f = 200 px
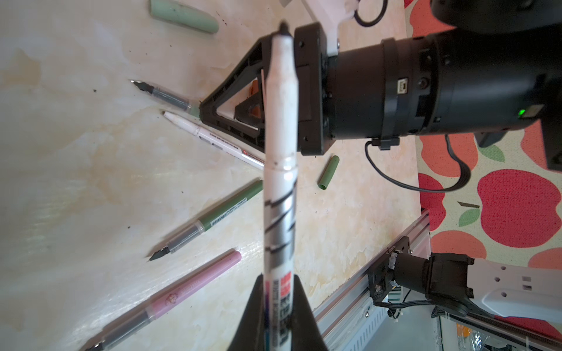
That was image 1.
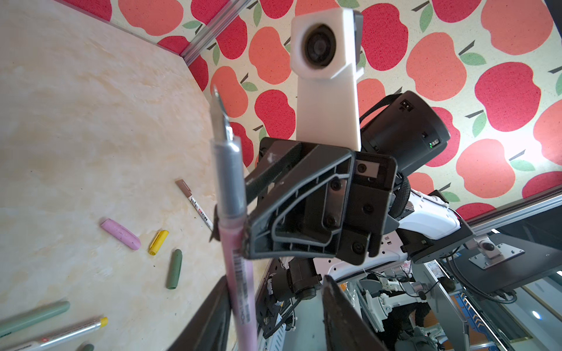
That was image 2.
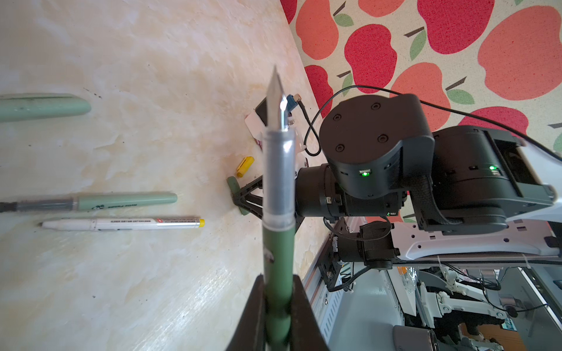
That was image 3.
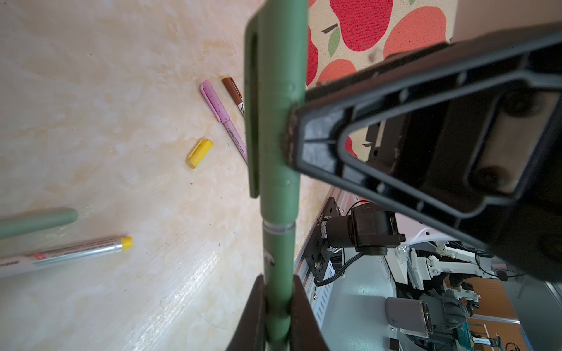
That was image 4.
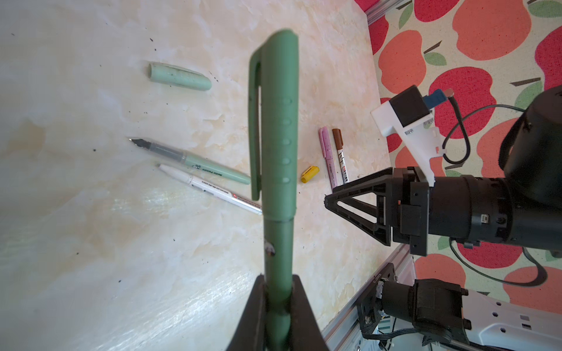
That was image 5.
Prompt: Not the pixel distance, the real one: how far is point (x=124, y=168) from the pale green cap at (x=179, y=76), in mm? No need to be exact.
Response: Just about 95 millimeters.

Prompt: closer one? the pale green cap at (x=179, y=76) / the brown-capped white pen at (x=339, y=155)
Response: The pale green cap is closest.

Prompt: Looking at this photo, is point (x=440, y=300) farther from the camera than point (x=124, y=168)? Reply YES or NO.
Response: YES

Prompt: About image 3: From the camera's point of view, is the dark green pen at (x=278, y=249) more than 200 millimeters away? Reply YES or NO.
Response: NO

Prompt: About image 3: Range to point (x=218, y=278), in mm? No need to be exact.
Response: About 244 millimeters.

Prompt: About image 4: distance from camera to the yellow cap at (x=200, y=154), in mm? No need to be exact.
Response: Approximately 239 millimeters.

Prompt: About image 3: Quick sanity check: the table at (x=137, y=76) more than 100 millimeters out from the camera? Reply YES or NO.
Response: YES

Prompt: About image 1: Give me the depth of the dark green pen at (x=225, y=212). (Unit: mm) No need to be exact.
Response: Its depth is about 191 millimeters.

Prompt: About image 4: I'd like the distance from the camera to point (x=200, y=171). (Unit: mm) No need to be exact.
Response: About 244 millimeters.

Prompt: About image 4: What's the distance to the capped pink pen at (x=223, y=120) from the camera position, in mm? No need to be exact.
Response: Its depth is about 284 millimeters.

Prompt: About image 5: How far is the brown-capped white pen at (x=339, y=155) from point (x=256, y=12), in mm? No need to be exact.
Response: Looks like 274 millimeters.

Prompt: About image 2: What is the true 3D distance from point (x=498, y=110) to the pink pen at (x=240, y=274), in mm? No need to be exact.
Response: 858 millimeters or so.

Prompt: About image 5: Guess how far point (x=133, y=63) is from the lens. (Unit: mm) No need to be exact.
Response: Around 178 millimeters.

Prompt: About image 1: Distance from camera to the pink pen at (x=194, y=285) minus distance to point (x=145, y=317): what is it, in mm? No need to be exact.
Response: About 24 millimeters.

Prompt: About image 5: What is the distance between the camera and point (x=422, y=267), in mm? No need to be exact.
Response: Maybe 644 millimeters.

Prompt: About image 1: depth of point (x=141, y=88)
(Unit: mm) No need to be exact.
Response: 156 millimeters from the camera.

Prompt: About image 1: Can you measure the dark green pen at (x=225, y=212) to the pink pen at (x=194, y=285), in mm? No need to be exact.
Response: Around 63 millimeters.

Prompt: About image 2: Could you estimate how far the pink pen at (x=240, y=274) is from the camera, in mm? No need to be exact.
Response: Maybe 75 millimeters.

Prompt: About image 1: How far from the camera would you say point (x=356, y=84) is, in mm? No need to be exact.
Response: I'd say 118 millimeters.

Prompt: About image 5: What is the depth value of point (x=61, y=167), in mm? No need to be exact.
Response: Point (x=61, y=167) sits about 139 millimeters away.

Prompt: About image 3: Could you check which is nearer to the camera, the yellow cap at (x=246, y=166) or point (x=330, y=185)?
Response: Point (x=330, y=185) sits closer.

